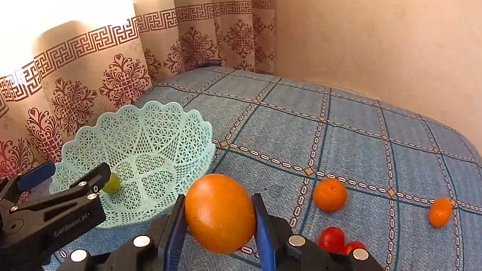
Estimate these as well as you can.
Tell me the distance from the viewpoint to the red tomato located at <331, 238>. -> around 17.4 cm
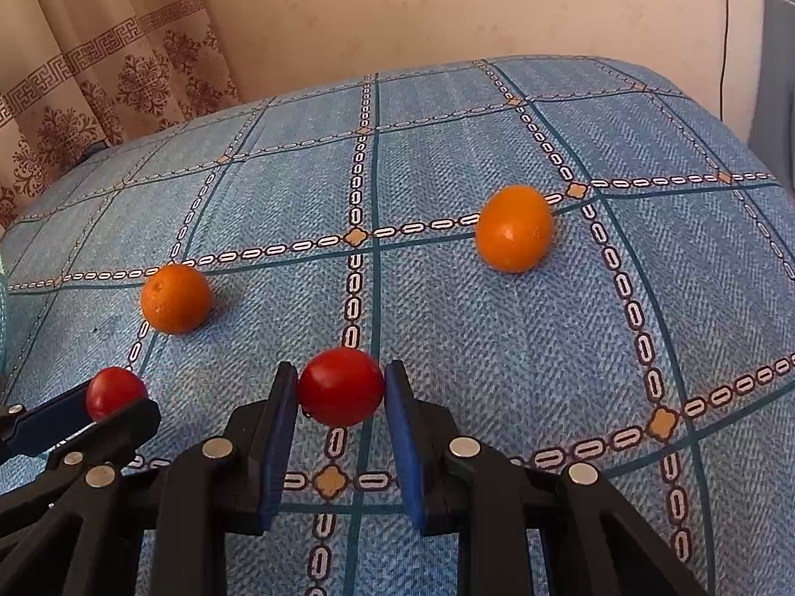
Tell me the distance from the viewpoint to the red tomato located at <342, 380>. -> around 11.6 cm
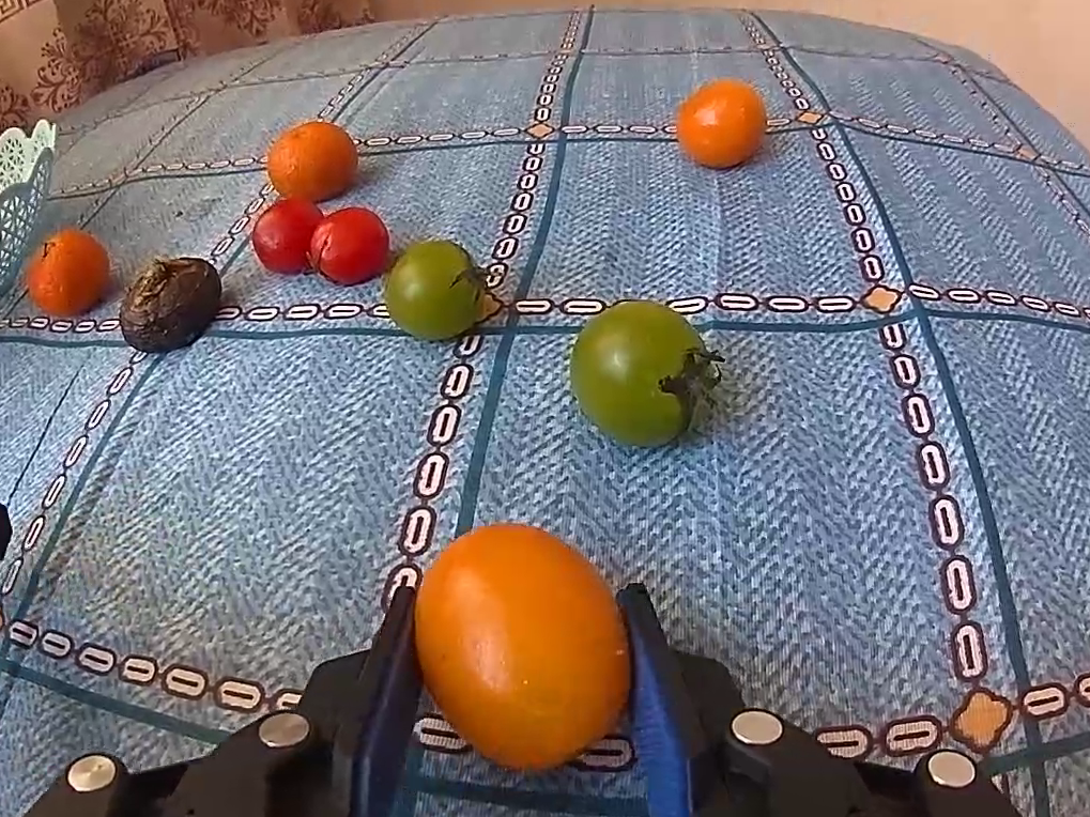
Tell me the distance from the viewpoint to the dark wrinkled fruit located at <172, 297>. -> around 20.4 cm
